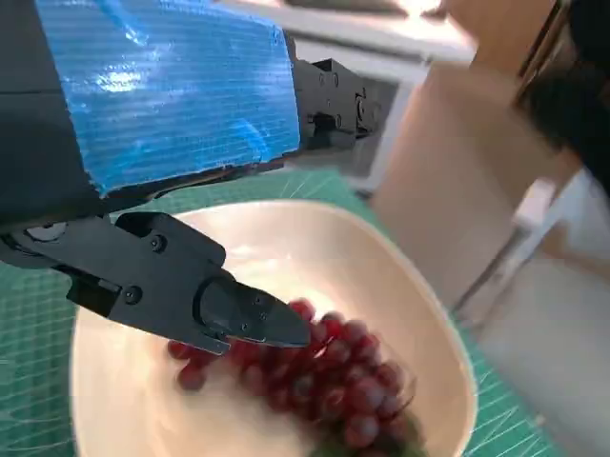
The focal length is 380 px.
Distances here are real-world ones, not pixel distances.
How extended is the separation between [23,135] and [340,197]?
1.412ft

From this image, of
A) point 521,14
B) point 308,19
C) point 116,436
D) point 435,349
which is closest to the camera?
point 116,436

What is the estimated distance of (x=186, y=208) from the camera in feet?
1.292

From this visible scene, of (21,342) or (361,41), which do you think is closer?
(21,342)

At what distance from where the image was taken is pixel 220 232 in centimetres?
31.6

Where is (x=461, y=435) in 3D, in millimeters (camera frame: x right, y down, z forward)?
(92, 120, 216)

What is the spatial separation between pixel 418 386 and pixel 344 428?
79 millimetres

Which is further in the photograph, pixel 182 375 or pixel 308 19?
pixel 308 19

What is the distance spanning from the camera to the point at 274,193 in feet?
1.462

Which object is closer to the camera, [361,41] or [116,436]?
[116,436]

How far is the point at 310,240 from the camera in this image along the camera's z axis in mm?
348

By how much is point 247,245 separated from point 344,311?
10.4 cm

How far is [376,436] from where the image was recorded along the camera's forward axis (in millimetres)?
214

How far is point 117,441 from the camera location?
0.630 feet

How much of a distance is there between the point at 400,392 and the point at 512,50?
314.7 cm

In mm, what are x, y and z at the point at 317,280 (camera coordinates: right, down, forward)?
(13, 45, 341)

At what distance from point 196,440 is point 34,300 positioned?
0.556 feet

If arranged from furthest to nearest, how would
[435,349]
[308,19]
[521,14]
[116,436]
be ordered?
1. [521,14]
2. [308,19]
3. [435,349]
4. [116,436]

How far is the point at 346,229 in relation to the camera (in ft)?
1.116

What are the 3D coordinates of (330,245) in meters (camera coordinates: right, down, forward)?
(0.024, 0.013, 0.346)

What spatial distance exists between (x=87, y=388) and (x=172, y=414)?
0.064m

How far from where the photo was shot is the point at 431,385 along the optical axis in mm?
264

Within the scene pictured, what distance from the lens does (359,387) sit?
8.74 inches
